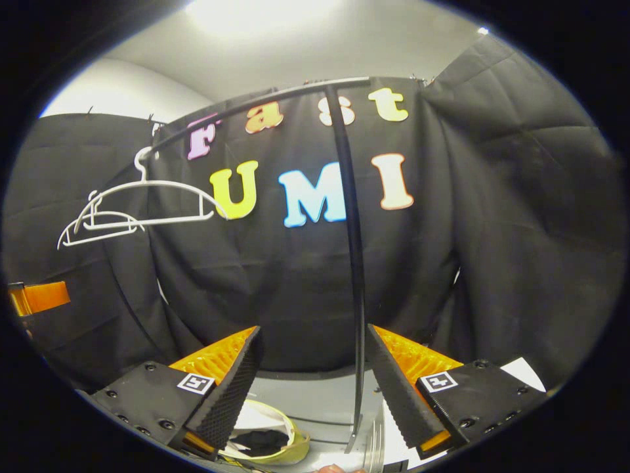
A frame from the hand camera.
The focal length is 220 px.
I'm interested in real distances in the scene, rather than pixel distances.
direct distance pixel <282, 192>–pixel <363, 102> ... 71.5 cm
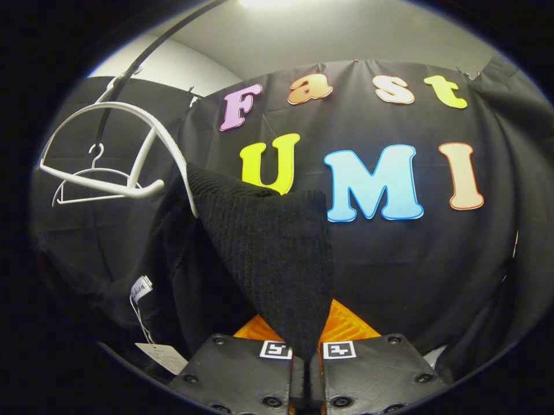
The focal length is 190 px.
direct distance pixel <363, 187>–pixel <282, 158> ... 34.0 cm
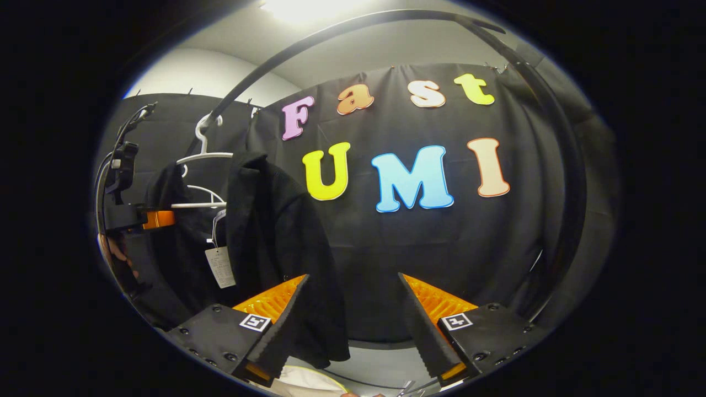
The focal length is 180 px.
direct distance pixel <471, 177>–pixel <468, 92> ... 55.7 cm
